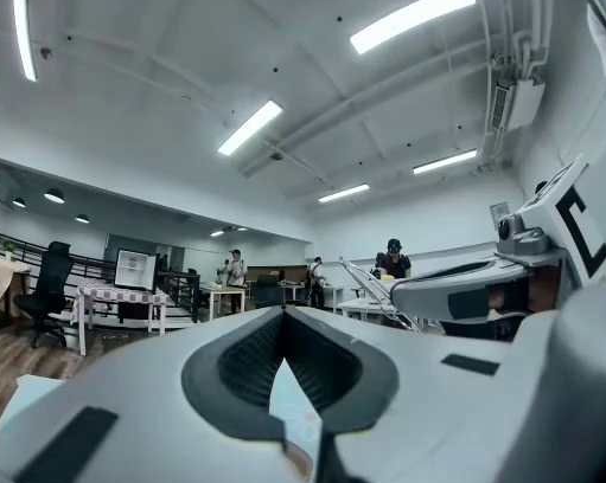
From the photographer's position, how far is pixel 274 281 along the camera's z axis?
107.27 inches

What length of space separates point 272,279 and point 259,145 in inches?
100.19

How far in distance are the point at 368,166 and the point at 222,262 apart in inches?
194.27

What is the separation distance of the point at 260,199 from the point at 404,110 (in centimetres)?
352.1

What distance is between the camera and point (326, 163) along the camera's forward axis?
373.9cm

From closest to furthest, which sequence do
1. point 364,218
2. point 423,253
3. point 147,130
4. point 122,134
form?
point 122,134 → point 147,130 → point 423,253 → point 364,218

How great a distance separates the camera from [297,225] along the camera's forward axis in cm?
521.8

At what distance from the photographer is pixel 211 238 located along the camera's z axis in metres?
5.17

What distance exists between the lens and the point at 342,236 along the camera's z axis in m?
5.13

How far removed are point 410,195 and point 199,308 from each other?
6.11 meters

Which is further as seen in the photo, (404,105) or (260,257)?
(260,257)

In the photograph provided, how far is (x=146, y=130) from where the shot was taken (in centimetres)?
212.8

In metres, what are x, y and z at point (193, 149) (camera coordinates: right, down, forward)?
(-2.177, -1.843, 2.909)

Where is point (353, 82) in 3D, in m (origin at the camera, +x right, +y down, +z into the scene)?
(0.774, -2.145, 1.891)

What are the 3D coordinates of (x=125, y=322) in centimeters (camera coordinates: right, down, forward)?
(-265.3, 135.8, 187.7)

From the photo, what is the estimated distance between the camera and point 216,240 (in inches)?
207.35

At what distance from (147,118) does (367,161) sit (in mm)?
4482

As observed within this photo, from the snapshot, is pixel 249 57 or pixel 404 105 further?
pixel 404 105

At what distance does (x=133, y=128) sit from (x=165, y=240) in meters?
3.19

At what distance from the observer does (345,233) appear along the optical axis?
5078 millimetres

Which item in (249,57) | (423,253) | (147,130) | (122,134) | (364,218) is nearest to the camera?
(249,57)

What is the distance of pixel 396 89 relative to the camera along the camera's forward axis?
1828 mm

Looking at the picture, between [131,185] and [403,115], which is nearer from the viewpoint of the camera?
[131,185]
